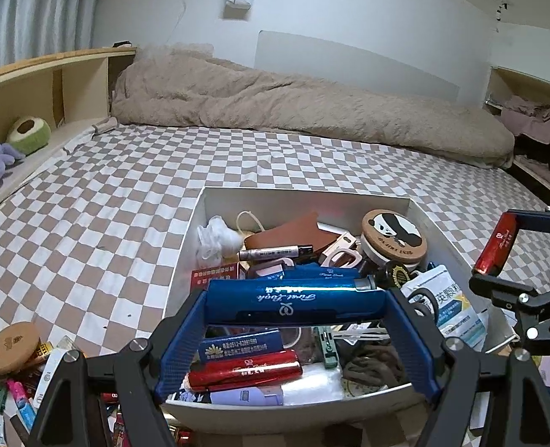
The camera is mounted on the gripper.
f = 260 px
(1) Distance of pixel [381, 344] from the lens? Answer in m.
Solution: 0.168 meters.
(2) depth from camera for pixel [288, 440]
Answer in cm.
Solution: 17.5 centimeters.
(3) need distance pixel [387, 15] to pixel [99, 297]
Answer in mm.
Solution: 1490 millimeters.
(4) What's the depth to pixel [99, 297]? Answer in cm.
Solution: 27.1 centimeters.
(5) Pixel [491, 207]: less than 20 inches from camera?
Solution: No.
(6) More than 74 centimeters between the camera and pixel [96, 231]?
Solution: No.
